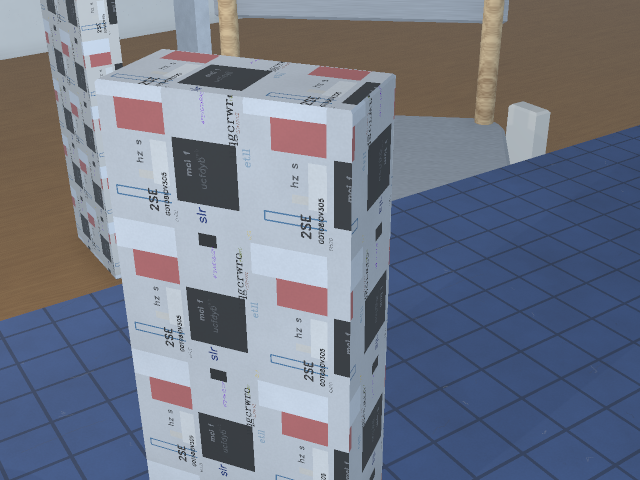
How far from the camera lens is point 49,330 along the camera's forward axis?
0.473m

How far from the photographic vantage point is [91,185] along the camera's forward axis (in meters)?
1.705

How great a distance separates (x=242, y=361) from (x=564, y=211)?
1.241 ft

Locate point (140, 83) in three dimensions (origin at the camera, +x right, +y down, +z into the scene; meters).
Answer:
(-0.056, -0.049, 0.258)

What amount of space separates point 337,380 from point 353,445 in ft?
0.102

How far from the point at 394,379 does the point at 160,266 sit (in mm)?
182

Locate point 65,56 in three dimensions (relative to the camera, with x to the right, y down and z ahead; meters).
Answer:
(-0.495, -0.357, 1.617)

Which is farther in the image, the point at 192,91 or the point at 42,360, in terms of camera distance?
the point at 42,360

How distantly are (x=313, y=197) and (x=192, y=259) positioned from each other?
0.177ft

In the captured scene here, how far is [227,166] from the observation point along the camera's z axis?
0.845 feet

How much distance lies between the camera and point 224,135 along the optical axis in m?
0.253

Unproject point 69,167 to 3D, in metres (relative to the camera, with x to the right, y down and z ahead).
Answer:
(-0.546, -0.158, 1.812)

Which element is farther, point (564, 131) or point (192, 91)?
point (564, 131)

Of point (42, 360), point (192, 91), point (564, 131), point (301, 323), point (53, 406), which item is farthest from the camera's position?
point (564, 131)

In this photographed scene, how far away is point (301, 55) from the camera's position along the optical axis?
3270 millimetres

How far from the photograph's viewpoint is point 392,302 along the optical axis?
19.53 inches

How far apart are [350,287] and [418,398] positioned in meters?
0.174

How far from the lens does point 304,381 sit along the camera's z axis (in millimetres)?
284

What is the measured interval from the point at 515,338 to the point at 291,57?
9.502 ft

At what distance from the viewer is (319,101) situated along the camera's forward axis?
24.1 cm

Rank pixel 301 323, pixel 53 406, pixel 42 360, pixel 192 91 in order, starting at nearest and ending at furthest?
pixel 192 91
pixel 301 323
pixel 53 406
pixel 42 360

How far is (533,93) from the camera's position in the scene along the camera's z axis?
2.823 metres
